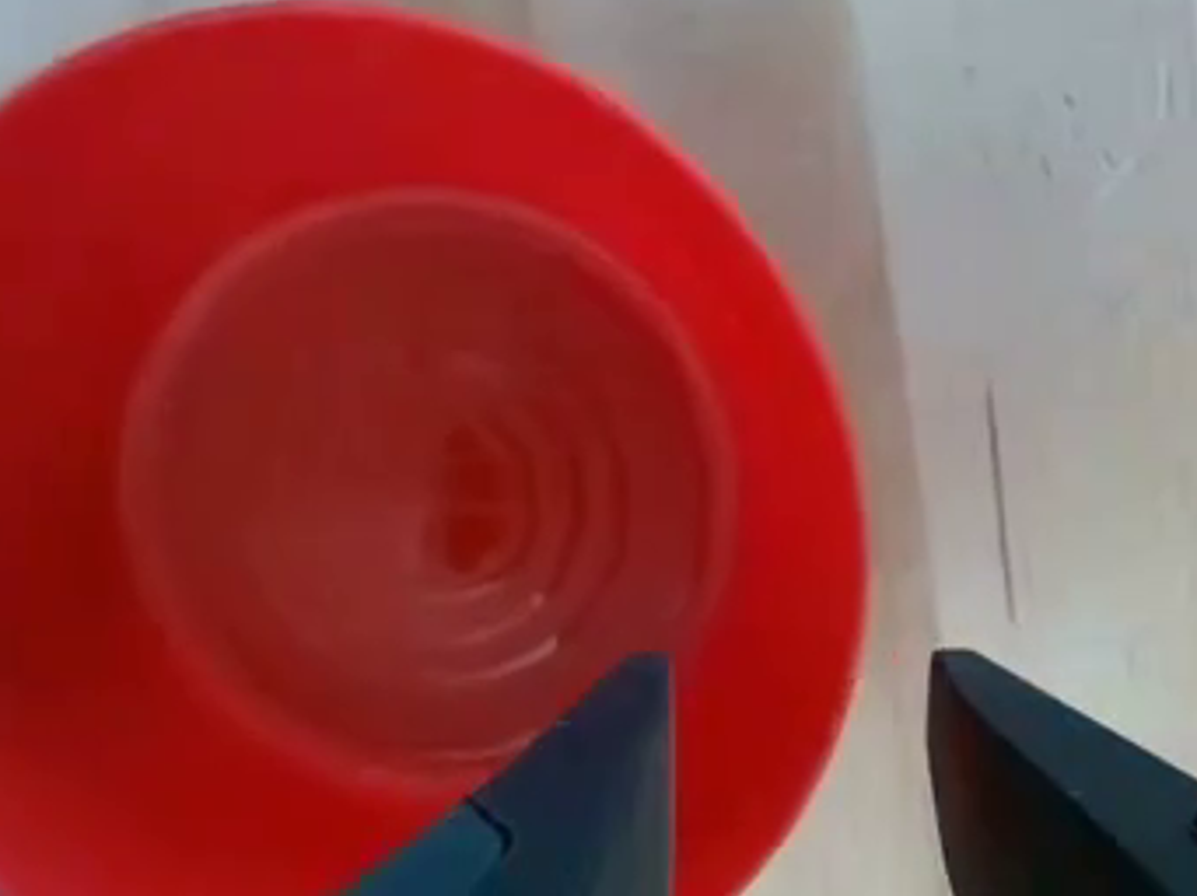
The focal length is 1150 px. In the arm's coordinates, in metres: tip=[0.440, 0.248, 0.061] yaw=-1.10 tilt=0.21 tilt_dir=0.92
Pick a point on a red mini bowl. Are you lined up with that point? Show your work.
Red mini bowl: pixel (330, 432)
Where the gripper would land: (830, 646)
Gap right in the image: about -0.071 m
Gap up in the image: about 0.021 m
Image right, in the arm's axes = (cos(yaw), sin(yaw)) = (cos(-1.10), sin(-1.10)) = (0.454, -0.891)
Image up, in the arm's axes = (-sin(yaw), cos(yaw)) = (0.891, 0.454)
Move = gap right * image right + gap up * image up = -0.071 * (0.454, -0.891) + 0.021 * (0.891, 0.454) = (-0.014, 0.073) m
Goal = tip + move = (0.440, 0.248) + (-0.014, 0.073) = (0.426, 0.321) m
Distance to move = sqrt((-0.014)^2 + 0.073^2) = 0.074 m
Lined up (within 0.02 m)? 0.074 >= 0.02, so no
